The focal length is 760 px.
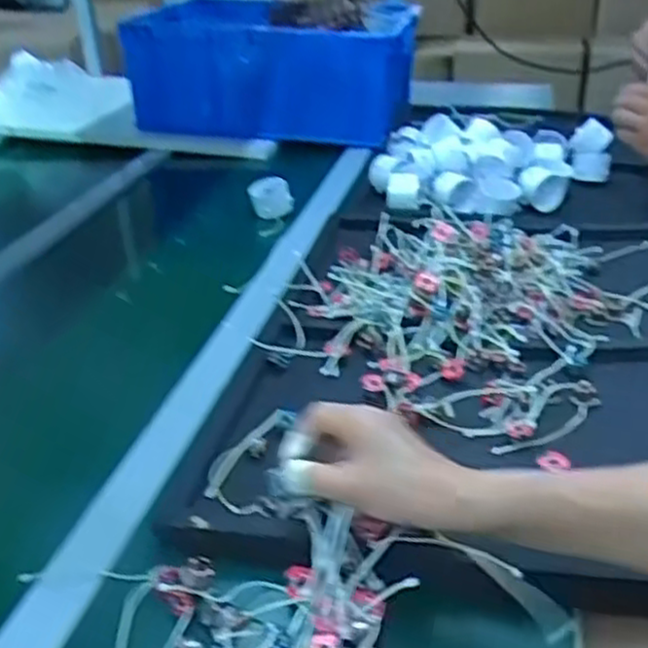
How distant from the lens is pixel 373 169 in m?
1.059

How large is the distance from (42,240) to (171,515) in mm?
1318

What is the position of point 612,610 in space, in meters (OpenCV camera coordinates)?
(0.184, 0.183, 0.480)

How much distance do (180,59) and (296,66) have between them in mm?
222

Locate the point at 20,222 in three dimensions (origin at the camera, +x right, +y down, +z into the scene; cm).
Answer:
(-65.0, -21.8, 165.5)

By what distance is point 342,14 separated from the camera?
53.93 inches

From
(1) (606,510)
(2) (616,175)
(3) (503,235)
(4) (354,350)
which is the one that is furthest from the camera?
(2) (616,175)

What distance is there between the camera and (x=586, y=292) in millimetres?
772

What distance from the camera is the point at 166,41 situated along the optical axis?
132.2 cm

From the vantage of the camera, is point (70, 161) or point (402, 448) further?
point (70, 161)

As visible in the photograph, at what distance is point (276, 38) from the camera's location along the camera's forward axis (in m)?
1.250

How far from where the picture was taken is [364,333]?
0.708 meters

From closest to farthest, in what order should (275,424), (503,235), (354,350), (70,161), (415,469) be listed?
(415,469) → (275,424) → (354,350) → (503,235) → (70,161)

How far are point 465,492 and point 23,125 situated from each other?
129.9 cm

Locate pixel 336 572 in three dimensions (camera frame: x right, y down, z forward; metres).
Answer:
(0.007, 0.149, 0.455)

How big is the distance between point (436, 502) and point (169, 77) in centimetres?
112.8

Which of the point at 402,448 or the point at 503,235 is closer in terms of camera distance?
the point at 402,448

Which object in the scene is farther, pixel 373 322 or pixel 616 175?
pixel 616 175

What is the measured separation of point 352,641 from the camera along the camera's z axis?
1.421ft

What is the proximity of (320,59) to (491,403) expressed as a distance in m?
0.789

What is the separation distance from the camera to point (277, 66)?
50.62 inches

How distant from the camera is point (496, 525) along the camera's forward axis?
0.404 m

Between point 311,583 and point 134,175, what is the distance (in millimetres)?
1084
